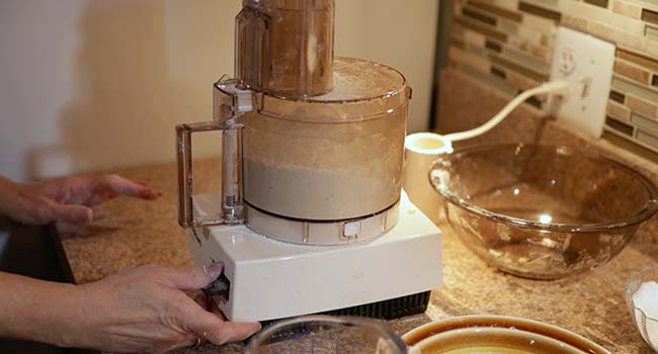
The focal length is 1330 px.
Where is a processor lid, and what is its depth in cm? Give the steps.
Position in the image: (346, 96)
Endpoints: (259, 112), (405, 84)
Span in the image = √((405 - 259)² + (112 - 84)²) = 149 px
True span ≈ 14.7 cm
Distance from the camera = focal length × true span / span in the image = 1330 × 14.7 / 149 = 131.2 cm
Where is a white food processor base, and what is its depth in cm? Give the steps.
Position in the image: (318, 267)
Endpoints: (196, 263), (439, 265)
Span in the image = √((439 - 196)² + (265 - 263)²) = 243 px
True span ≈ 24.4 cm
Distance from the camera = focal length × true span / span in the image = 1330 × 24.4 / 243 = 133.5 cm
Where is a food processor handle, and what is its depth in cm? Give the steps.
Position in the image: (227, 168)
Endpoints: (210, 225), (212, 121)
Span in the image = √((212 - 210)² + (225 - 121)²) = 104 px
True span ≈ 10.5 cm
Distance from the camera = focal length × true span / span in the image = 1330 × 10.5 / 104 = 134.3 cm
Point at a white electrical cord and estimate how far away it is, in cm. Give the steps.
Position in the image: (509, 107)
Endpoints: (449, 141), (566, 81)
Span in the image = √((566 - 449)² + (141 - 81)²) = 131 px
True span ≈ 16.5 cm
Distance from the camera = focal length × true span / span in the image = 1330 × 16.5 / 131 = 167.5 cm
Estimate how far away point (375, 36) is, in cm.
182.3
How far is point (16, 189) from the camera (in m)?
1.61
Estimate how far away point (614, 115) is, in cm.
159.4
